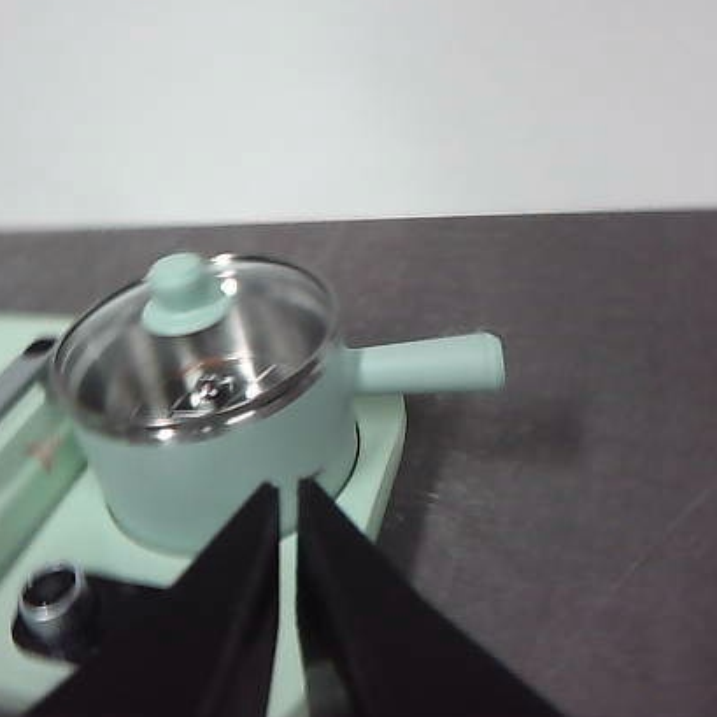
How far in the gripper's pointing direction does the steamer located at column 209, row 470 lie beyond the fingertips? (in mm) Answer: 220 millimetres
The steamer located at column 209, row 470 sits on which side of the fingers, left or right? Answer: Left
